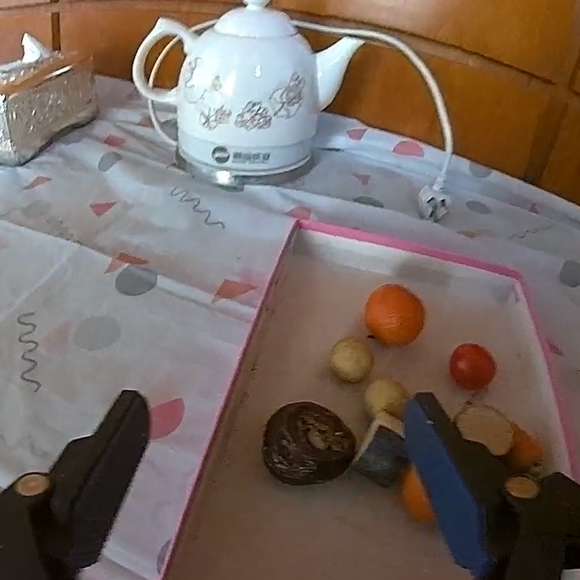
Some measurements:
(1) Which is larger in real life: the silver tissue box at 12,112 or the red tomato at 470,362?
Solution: The silver tissue box
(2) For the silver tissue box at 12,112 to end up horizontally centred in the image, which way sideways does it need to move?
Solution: Right
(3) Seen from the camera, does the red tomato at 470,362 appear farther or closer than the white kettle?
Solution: Closer
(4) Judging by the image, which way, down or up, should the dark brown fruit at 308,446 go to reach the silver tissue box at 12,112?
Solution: Up
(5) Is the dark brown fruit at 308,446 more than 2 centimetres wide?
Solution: Yes
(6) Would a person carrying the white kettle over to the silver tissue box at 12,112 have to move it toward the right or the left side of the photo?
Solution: Left
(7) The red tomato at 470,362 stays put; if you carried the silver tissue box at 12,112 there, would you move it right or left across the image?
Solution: Right
